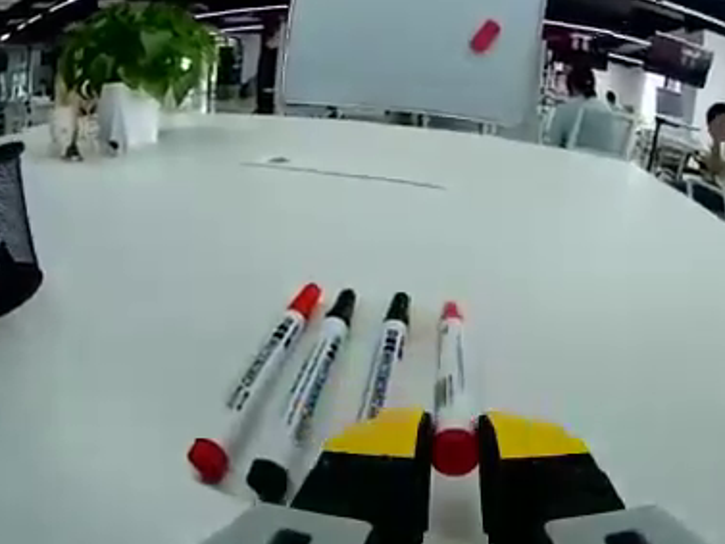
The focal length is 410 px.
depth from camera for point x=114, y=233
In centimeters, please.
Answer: Approximately 32.3 cm
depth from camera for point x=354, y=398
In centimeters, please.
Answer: Approximately 17.2 cm
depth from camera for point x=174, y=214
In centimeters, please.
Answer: Approximately 37.1 cm
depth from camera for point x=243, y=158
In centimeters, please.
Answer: Approximately 60.1 cm
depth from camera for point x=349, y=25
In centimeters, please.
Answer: Approximately 122.4 cm
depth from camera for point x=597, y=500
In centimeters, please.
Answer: Approximately 6.0 cm
